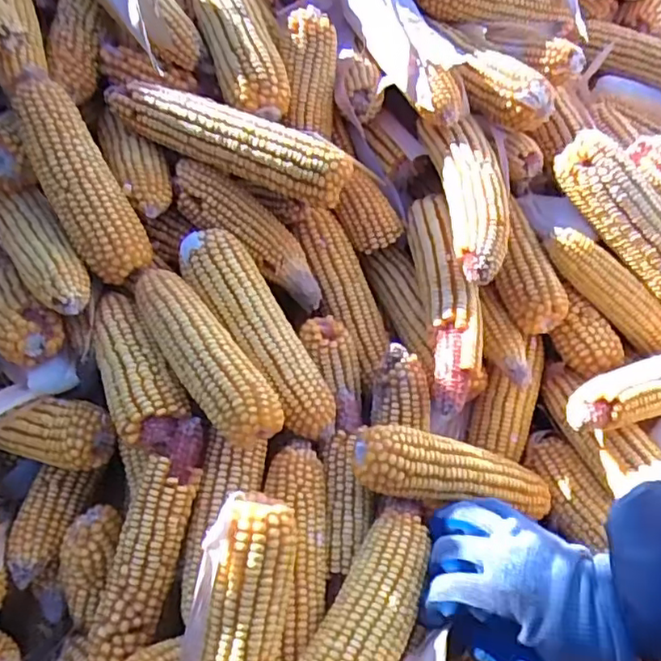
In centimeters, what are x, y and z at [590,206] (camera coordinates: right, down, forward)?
(23.1, -11.0, 55.2)

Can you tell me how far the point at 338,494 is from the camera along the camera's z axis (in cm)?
49.8

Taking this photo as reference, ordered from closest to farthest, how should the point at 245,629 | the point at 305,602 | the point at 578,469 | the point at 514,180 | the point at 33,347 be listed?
1. the point at 245,629
2. the point at 305,602
3. the point at 33,347
4. the point at 578,469
5. the point at 514,180

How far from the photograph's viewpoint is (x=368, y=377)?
0.568 metres

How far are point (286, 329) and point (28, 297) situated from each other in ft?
0.690

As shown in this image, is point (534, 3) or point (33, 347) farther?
point (534, 3)

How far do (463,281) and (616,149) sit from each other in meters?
0.172

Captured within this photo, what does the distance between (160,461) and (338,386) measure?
158 millimetres

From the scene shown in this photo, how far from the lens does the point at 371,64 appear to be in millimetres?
613

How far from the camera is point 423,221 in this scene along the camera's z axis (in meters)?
0.590

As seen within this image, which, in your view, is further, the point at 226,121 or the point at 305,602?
the point at 226,121

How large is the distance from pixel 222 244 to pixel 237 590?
0.267m

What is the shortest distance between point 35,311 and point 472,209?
0.370 metres

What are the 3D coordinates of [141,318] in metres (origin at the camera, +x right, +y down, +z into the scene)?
(-0.152, -0.009, 0.500)

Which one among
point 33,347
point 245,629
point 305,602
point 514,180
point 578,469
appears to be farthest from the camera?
point 514,180

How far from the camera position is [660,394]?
504mm

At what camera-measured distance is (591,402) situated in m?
0.491

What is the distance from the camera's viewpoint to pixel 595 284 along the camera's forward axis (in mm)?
555

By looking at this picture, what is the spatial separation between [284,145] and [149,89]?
5.28 inches

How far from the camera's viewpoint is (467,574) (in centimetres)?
41.5

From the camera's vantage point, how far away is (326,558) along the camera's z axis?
1.566 ft

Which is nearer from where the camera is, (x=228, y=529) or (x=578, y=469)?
(x=228, y=529)

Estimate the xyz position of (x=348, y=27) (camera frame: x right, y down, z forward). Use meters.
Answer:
(0.018, -0.305, 0.627)
